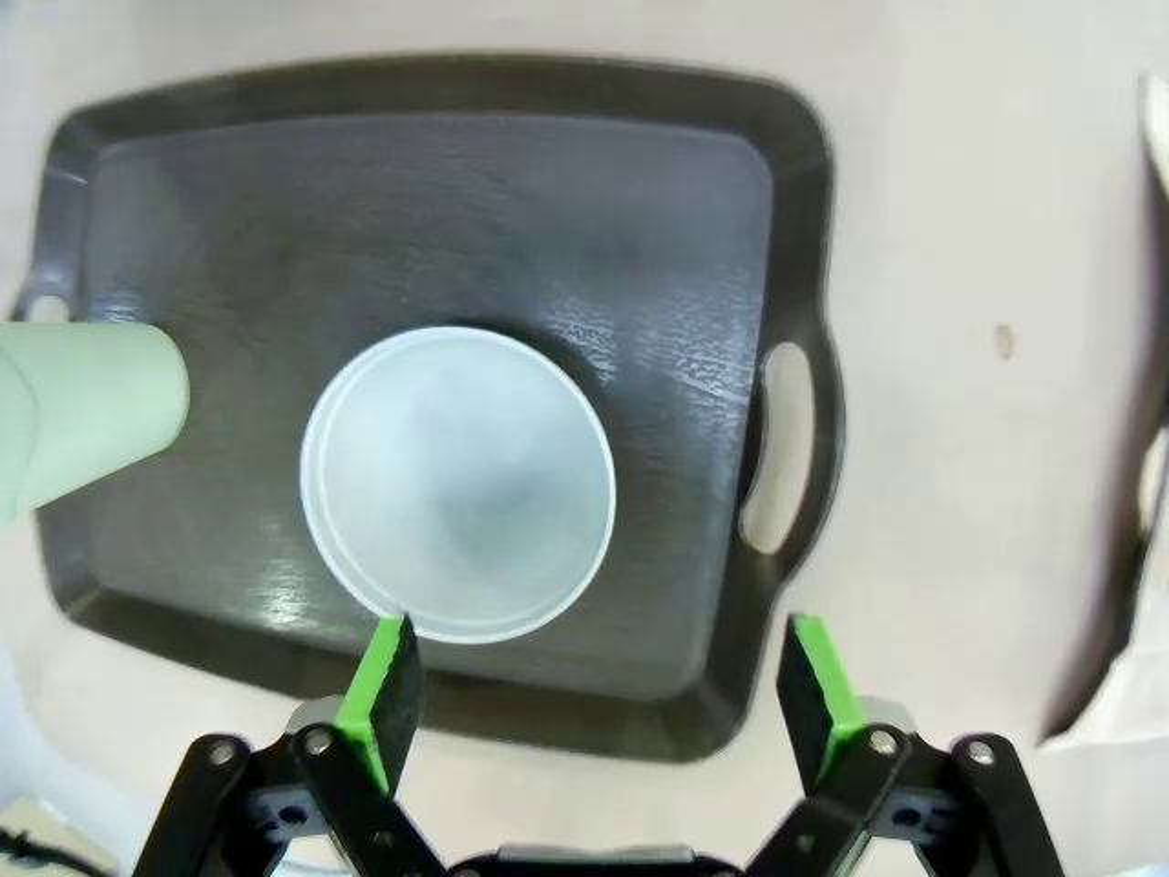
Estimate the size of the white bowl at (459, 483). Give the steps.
True span ≈ 11.5 cm
Opposite edges: (458, 327), (458, 644)
Span in pixels = 644 - 327 = 317 px
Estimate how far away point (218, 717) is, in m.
0.329
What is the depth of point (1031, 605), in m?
0.278
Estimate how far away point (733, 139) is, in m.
0.246
